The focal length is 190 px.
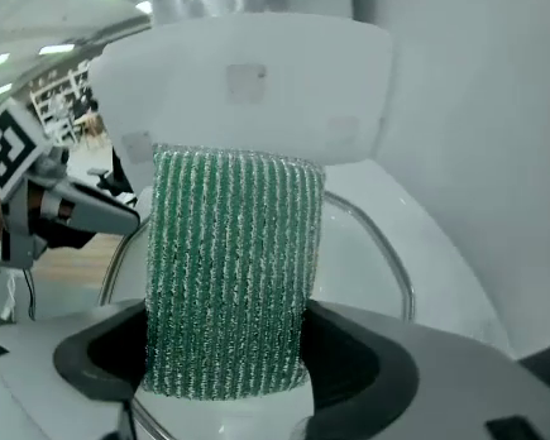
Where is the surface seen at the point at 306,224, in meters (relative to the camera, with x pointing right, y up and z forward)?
(0.017, -0.002, 0.102)

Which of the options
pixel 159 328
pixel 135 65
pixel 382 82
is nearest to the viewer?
pixel 159 328

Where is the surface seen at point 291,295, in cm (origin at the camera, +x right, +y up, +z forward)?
(0.9, -3.9, 10.0)

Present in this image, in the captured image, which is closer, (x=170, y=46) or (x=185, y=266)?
(x=185, y=266)

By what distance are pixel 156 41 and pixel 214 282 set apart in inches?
12.42

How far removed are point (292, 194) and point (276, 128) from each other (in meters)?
0.243

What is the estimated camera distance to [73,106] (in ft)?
6.501

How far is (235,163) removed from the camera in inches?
3.67

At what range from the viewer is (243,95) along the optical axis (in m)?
0.252

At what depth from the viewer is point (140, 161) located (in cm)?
27.9

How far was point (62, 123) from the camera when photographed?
188.5 centimetres

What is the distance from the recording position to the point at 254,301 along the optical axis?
0.306ft

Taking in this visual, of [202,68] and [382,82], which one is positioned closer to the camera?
[202,68]

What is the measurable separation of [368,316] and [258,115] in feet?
0.965

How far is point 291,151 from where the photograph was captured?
33.4cm

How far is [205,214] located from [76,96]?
4613 millimetres

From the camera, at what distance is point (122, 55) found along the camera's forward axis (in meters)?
0.158

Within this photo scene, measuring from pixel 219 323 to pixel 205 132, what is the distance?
285mm

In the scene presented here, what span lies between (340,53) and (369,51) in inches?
2.11

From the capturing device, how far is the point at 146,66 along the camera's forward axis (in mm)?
182

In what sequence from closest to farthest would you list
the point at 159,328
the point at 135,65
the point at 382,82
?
the point at 159,328 → the point at 135,65 → the point at 382,82

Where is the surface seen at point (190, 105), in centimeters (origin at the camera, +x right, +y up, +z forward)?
(-12.3, 17.7, 24.2)
